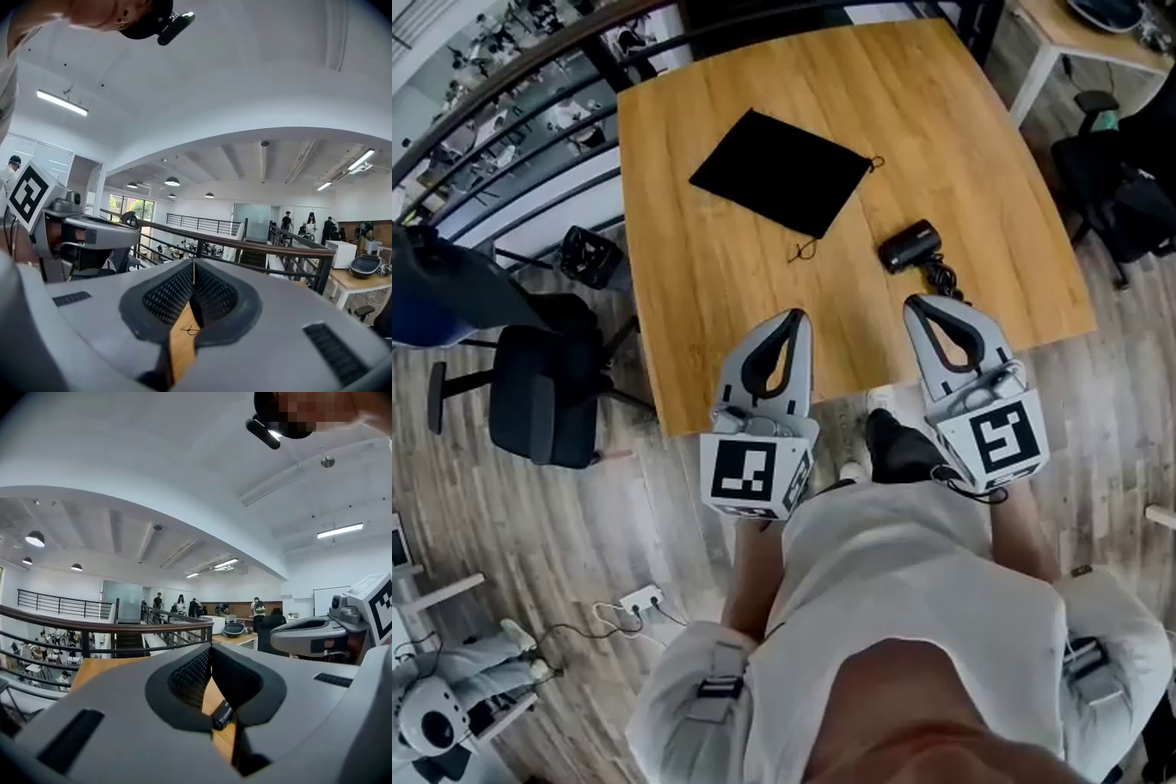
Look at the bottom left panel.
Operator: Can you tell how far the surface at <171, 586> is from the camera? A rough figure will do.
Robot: Depth: 612 cm.
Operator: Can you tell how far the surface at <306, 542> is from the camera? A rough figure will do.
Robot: Depth: 267 cm.
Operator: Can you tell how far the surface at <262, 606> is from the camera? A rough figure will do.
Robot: Depth: 337 cm.
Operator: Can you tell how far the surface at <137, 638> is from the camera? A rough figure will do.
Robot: Depth: 508 cm.
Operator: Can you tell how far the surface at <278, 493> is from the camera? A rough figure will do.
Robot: Depth: 164 cm.
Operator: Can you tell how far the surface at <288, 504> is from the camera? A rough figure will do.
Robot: Depth: 180 cm.
